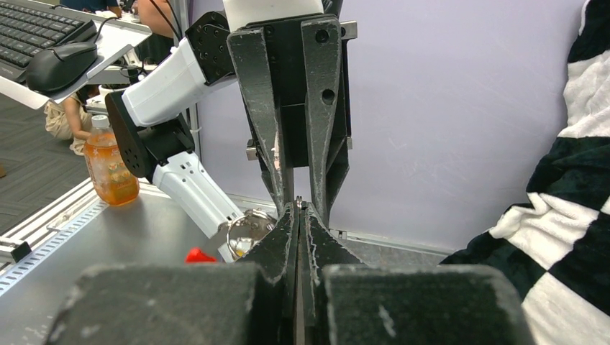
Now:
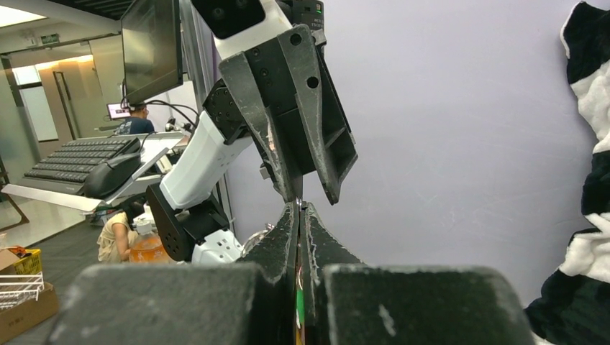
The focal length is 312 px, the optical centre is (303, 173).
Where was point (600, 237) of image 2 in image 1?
[531, 213]
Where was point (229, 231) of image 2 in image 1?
[194, 154]
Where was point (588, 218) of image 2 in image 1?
[529, 196]
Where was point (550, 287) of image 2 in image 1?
[476, 244]
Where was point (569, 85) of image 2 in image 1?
[567, 63]
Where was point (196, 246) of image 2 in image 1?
[158, 166]
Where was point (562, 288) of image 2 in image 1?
[484, 246]
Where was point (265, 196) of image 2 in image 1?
[236, 113]
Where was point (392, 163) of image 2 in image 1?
[372, 104]
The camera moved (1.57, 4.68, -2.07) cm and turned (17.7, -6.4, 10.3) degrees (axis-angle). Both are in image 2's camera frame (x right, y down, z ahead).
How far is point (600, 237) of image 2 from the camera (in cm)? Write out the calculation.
Match in image 1: (531, 213)
Lens distortion: small
Without the rotation = (531, 213) rotated by (-17.7, 6.4, -10.3) degrees = (624, 273)
Parallax in y = 273 - 237 = 36 px
Pixels from centre = 273 - 173 = 100 px
Depth = (focal length * move down - pixels from centre * move ahead) / parallax = (312 * 4.68 - 100 * (-2.07)) / 36 = (1460.16 - (-207)) / 36 = 1667.16 / 36 = 46.3 cm
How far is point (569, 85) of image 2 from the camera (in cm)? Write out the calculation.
Match in image 1: (567, 63)
Lens distortion: small
Without the rotation = (567, 63) rotated by (-17.7, 6.4, -10.3) degrees = (590, 109)
Parallax in y = 109 - 85 = 24 px
Pixels from centre = 109 - 173 = -64 px
Depth = (focal length * move down - pixels from centre * move ahead) / parallax = (312 * 4.68 - (-64) * (-2.07)) / 24 = (1460.16 - 132.48) / 24 = 1327.68 / 24 = 55.3 cm
